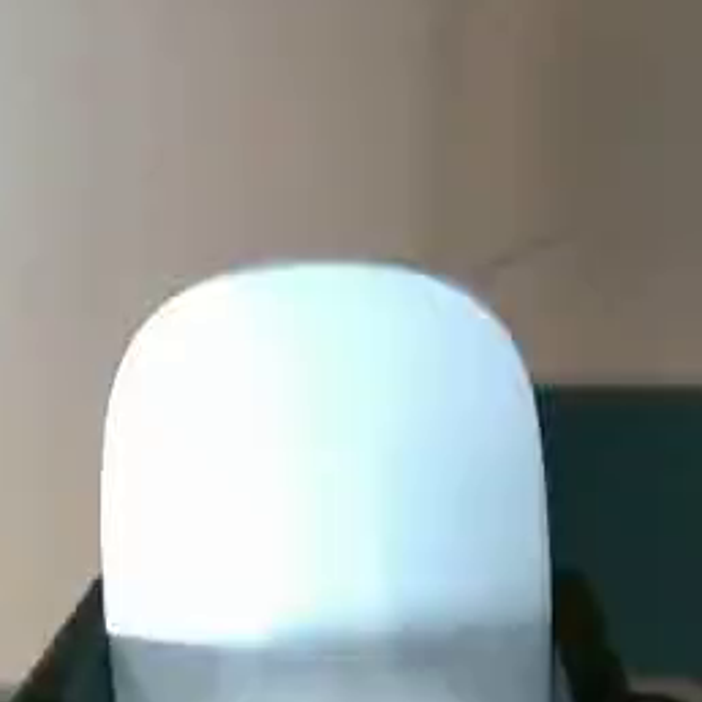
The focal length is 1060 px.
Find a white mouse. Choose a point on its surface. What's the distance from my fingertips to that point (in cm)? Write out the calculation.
Where the fingertips would meet: pixel (348, 605), depth ≈ 15.6 cm
White mouse: pixel (327, 502), depth ≈ 13.3 cm
Forward = object depth − fingertip depth = 13.3 − 15.6 = -2.3 cm
Right of the fingertips ≈ -0.1 cm
Down from the fingertips ≈ -2.1 cm
Distance = √(forward² + right² + down²) = √((-2.3)² + (-0.1)² + (-2.1)²) = 3.1 cm
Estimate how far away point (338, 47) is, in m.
0.237
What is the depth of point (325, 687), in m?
0.134
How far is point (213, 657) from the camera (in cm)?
13.4
